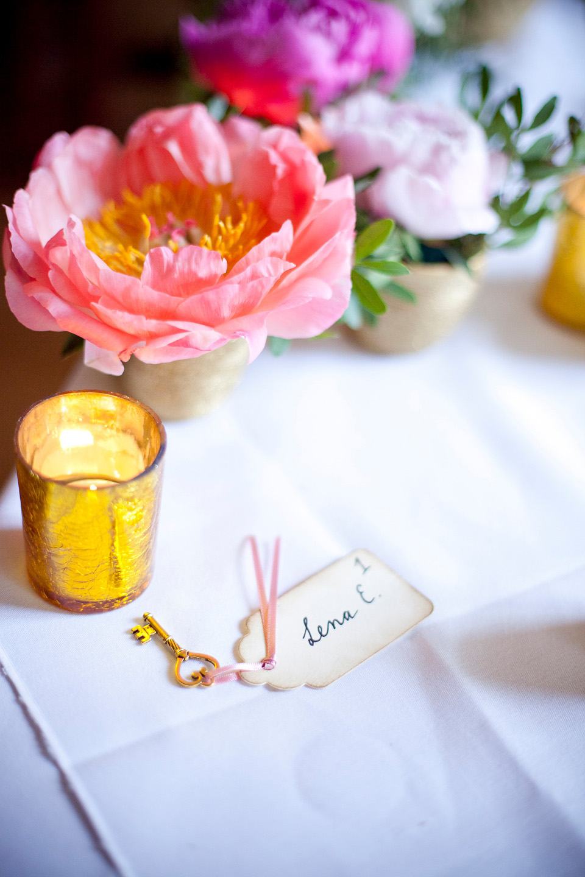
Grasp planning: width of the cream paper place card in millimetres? 36 millimetres
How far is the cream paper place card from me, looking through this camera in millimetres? 348 millimetres
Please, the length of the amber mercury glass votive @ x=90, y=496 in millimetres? 76 millimetres
